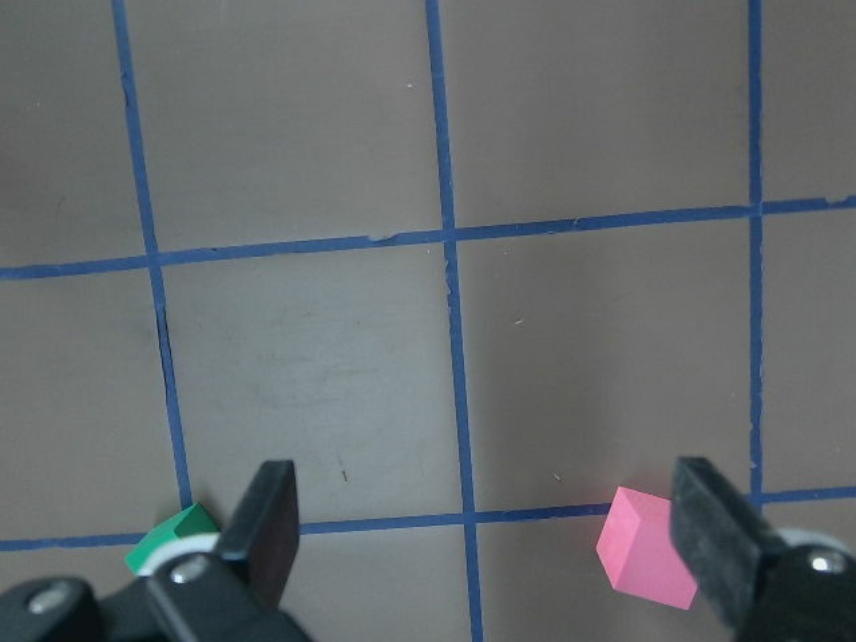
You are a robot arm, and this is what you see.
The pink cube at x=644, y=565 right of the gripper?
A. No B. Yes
B
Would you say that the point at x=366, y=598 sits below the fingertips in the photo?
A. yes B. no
A
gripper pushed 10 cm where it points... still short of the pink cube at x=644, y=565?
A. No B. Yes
B
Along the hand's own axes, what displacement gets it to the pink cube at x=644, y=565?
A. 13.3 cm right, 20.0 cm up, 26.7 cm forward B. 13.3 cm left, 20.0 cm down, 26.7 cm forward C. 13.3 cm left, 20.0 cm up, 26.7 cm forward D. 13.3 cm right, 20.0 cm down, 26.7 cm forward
D
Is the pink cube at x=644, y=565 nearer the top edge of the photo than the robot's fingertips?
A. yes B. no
B
